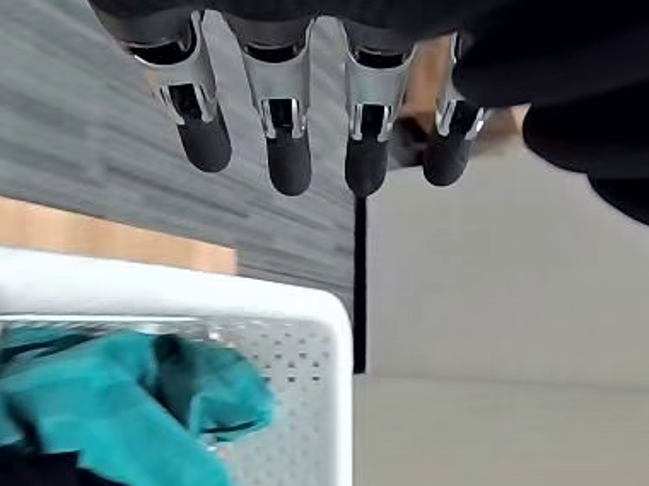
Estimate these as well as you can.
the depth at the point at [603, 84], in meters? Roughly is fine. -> approximately 0.06 m
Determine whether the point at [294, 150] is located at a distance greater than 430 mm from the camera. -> no
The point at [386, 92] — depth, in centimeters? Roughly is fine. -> approximately 15 cm
